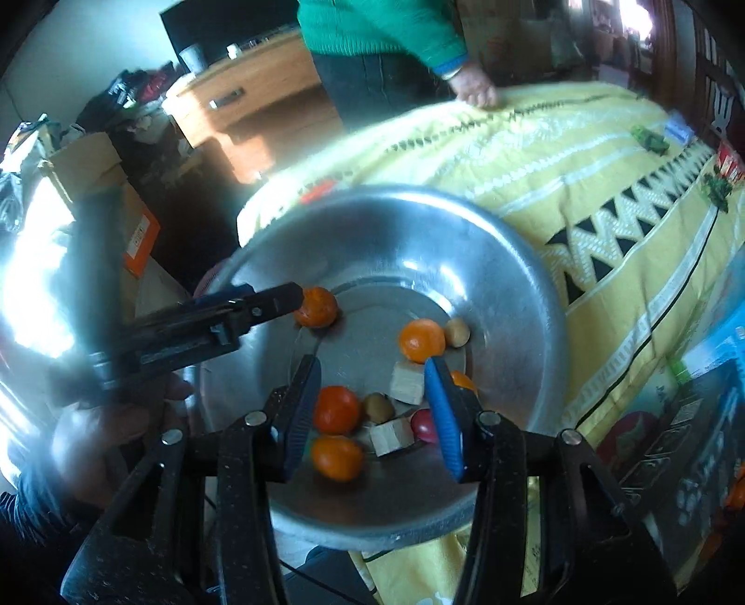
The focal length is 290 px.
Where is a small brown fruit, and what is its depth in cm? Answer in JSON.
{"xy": [378, 407], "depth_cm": 20.7}
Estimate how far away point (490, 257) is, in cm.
21.3
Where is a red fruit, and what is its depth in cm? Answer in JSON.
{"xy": [425, 424], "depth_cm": 19.0}
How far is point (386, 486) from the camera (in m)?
0.169
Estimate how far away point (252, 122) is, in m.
0.828
